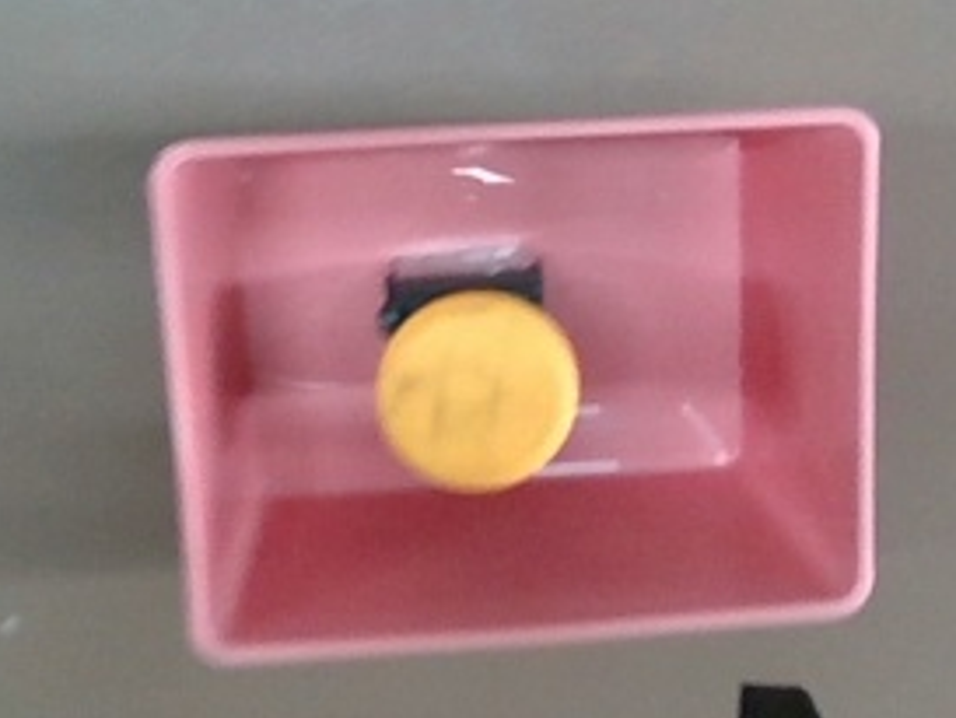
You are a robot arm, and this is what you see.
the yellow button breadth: 3.9 centimetres
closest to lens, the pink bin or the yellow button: the yellow button
